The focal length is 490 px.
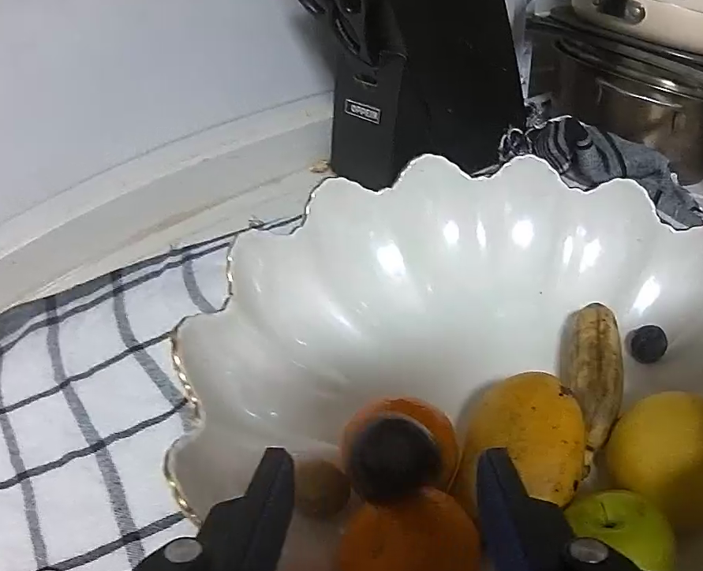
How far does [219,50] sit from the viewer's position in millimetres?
349

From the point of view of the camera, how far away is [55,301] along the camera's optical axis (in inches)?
11.96

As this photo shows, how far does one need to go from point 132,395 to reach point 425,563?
0.637 feet

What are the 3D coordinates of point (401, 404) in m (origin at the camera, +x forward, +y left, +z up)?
(0.183, -0.019, -0.046)

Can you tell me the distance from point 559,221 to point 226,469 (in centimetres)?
22.4

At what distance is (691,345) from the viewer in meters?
0.211

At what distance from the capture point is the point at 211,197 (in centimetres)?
39.9

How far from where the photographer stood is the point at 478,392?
0.230 metres

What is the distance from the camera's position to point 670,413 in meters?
0.150

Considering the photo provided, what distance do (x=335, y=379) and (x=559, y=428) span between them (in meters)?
0.112

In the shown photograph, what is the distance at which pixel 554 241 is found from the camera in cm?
26.8

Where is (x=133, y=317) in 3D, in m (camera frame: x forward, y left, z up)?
(0.300, 0.145, -0.018)

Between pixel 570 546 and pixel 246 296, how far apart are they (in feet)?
0.591

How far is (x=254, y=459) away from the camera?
0.174 metres

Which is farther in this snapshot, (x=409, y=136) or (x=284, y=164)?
(x=284, y=164)

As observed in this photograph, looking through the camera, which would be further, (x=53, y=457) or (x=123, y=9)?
(x=123, y=9)

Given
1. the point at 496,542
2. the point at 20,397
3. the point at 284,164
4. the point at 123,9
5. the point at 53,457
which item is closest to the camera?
the point at 496,542

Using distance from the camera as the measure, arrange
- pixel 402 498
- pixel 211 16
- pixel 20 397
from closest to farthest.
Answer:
pixel 402 498 → pixel 20 397 → pixel 211 16

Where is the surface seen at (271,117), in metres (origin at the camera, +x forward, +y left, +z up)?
(0.405, 0.071, 0.147)

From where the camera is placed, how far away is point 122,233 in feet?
1.202

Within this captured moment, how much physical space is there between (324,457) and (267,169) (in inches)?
11.37

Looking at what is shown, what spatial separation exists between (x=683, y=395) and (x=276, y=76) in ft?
1.240

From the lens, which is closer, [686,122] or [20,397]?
[20,397]
